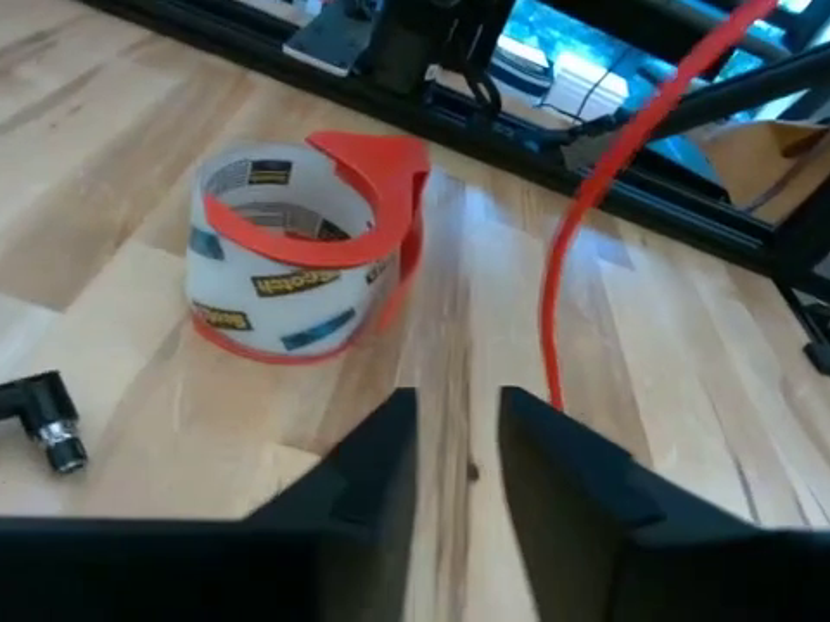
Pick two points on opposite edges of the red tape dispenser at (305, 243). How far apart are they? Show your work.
Physical span ≈ 10.2 cm
Edges: (297, 362), (314, 133)
Span in the image = √((314 - 297)² + (362 - 133)²) = 230 px
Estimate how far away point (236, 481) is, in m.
0.185
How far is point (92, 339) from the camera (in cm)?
20.5
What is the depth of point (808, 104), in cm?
115.8
